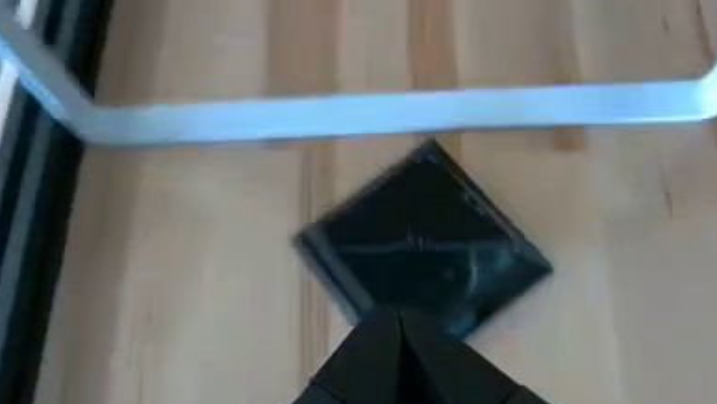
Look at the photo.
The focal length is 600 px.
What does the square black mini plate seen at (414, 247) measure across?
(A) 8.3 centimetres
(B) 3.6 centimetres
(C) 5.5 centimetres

(C) 5.5 centimetres

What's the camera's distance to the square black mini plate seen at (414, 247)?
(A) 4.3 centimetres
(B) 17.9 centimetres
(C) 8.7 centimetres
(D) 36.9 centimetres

(B) 17.9 centimetres

